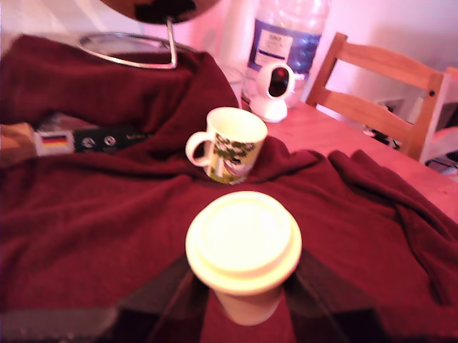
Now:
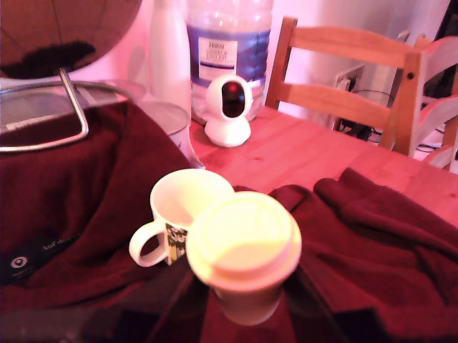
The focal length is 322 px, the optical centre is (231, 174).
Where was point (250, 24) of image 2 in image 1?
[306, 26]
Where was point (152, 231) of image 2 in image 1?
[204, 137]
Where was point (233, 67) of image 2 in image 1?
[284, 58]
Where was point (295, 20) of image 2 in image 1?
[346, 36]
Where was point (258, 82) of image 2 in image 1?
[302, 77]
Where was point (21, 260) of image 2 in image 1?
[111, 139]
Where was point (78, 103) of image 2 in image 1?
[173, 44]
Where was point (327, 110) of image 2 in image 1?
[358, 118]
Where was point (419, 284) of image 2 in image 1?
[392, 228]
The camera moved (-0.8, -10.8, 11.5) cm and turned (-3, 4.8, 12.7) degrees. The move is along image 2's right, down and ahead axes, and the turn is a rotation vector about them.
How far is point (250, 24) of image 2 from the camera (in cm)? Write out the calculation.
In image 1: (306, 26)
Lens distortion: small
Corrected for the turn = (306, 26) rotated by (3, -4.8, -12.7) degrees = (243, -3)
Disparity in y = -3 - 24 = -27 px
Pixels from centre = -3 - 174 = -177 px
Depth = (focal length * move down - pixels from centre * move ahead) / disparity = (322 * (-10.8) - (-177) * 11.5) / (-27) = (-3477.6 - (-2035.5)) / (-27) = -1442.1 / (-27) = 53.4 cm
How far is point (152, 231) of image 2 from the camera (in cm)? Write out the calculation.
In image 1: (204, 137)
Lens distortion: small
Corrected for the turn = (204, 137) rotated by (3, -4.8, -12.7) degrees = (167, 129)
Disparity in y = 129 - 231 = -102 px
Pixels from centre = 129 - 174 = -45 px
Depth = (focal length * move down - pixels from centre * move ahead) / disparity = (322 * (-10.8) - (-45) * 11.5) / (-102) = (-3477.6 - (-517.5)) / (-102) = -2960.1 / (-102) = 29.0 cm
